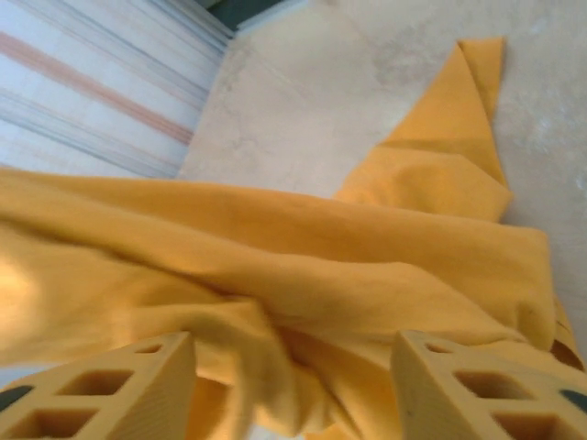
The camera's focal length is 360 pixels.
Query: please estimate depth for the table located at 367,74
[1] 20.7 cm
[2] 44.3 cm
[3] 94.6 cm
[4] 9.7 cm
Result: 2
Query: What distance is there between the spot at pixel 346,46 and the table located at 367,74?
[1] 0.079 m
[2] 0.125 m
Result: 1
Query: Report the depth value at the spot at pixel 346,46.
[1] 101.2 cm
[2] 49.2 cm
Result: 2
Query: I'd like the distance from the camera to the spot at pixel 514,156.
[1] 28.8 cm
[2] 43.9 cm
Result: 1
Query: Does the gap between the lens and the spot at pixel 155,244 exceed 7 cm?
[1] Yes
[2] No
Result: 1
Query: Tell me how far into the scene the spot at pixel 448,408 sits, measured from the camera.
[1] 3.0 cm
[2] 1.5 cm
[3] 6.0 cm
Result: 3
